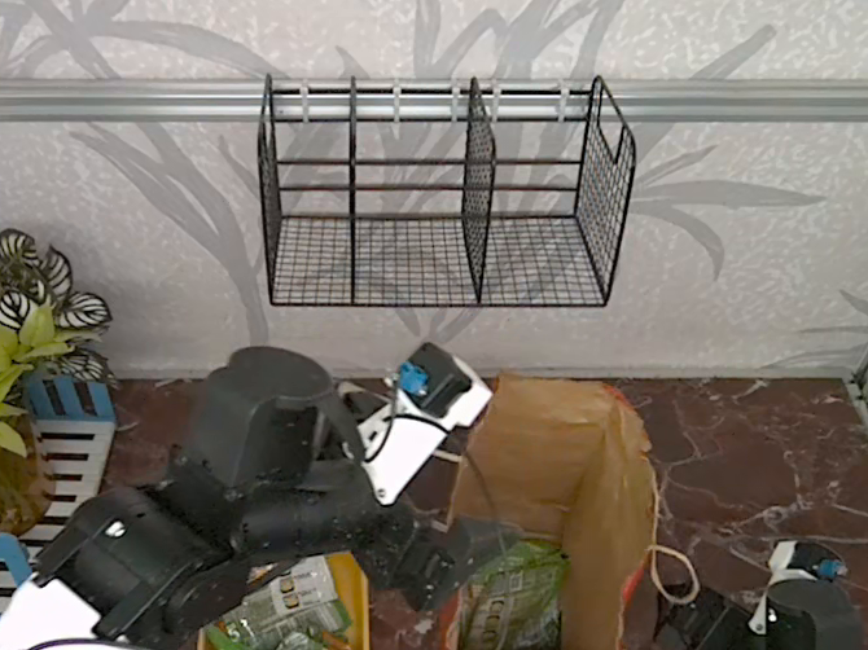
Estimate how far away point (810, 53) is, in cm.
95.9
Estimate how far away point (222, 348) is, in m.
1.25
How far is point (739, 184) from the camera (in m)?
1.06
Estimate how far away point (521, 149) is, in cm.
103.6
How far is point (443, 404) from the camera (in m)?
0.54
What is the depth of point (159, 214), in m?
1.09
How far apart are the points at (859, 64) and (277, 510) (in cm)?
81.2
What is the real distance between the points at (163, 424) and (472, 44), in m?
0.57
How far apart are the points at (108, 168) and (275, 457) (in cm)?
67.7
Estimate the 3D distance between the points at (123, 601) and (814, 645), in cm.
48.8
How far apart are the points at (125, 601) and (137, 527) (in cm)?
4.1
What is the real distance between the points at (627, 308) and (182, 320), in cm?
56.7
